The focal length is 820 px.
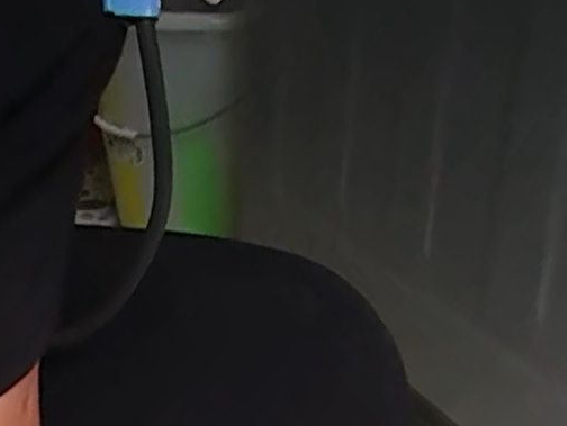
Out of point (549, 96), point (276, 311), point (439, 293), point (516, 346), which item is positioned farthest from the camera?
point (439, 293)

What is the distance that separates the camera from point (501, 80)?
49.2 cm

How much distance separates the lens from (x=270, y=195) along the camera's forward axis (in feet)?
2.51

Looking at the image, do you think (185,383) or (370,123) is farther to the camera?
(370,123)

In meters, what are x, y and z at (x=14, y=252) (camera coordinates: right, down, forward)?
(-0.076, 0.011, 0.232)

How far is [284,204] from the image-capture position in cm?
74.9

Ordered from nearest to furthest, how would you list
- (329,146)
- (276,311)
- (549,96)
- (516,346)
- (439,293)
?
(276,311)
(549,96)
(516,346)
(439,293)
(329,146)

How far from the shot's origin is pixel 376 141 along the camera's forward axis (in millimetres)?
625

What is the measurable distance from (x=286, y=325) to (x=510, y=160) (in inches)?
9.70

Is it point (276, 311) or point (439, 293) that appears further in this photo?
point (439, 293)

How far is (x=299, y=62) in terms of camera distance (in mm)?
710

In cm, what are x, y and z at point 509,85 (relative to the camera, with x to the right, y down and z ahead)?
(13.7, -7.7, 49.1)

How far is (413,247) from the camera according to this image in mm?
614

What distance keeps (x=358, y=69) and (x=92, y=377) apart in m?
0.37

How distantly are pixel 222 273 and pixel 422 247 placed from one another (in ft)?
0.96

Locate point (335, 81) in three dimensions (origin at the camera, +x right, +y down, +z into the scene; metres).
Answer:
(0.043, -0.108, 0.665)

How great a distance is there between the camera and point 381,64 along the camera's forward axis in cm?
60.5

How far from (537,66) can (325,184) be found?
0.857 feet

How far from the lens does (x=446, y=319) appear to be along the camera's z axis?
606 mm

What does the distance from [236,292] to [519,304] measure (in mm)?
271

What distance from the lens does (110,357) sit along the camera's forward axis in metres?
0.34

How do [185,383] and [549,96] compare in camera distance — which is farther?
[549,96]

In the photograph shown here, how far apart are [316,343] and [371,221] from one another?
33.4cm
